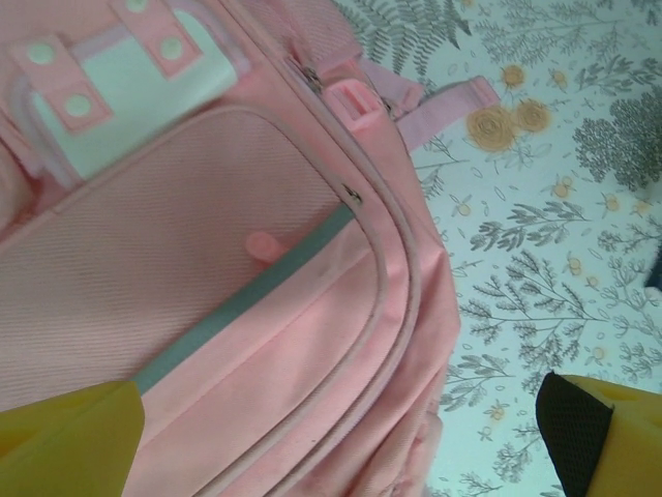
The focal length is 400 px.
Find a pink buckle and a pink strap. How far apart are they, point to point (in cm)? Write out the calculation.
Pink buckle: pixel (56, 75), depth ~ 21.0 cm
Pink strap: pixel (440, 111), depth ~ 32.1 cm
Offset in the image plane ~ 23.2 cm
Depth offset = 32.1 - 21.0 = 11.1 cm
Total distance = sqrt(offset in the image plane**2 + depth offset**2) = sqrt(23.2**2 + 11.1**2) = 25.7 cm
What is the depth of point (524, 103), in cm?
33.9
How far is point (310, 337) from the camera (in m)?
0.198
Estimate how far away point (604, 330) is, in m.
0.307
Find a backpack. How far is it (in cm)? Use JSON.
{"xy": [219, 238], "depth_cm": 20.1}
